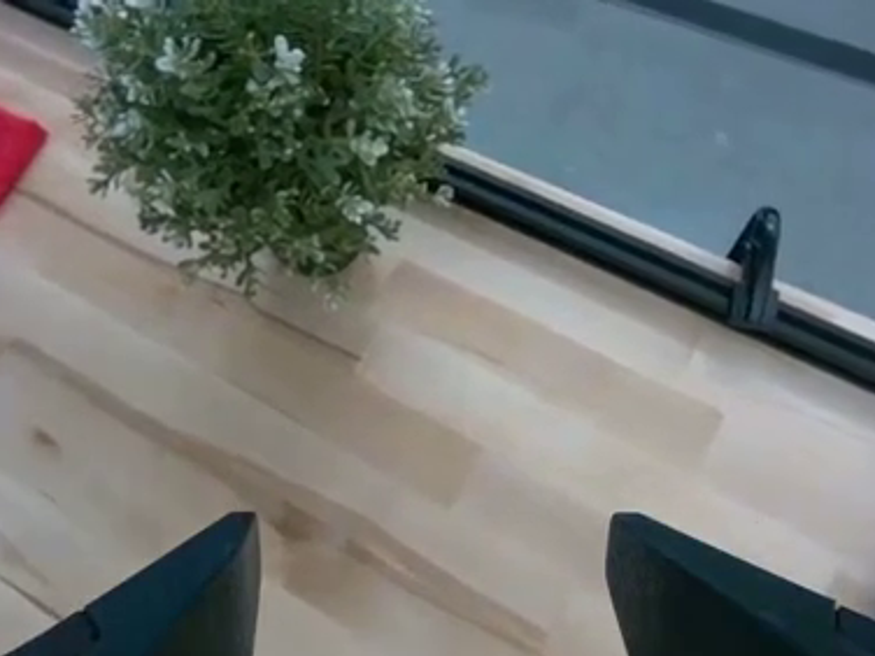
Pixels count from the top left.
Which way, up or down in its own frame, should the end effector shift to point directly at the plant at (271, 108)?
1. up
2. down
1

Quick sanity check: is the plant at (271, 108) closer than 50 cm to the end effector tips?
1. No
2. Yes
2

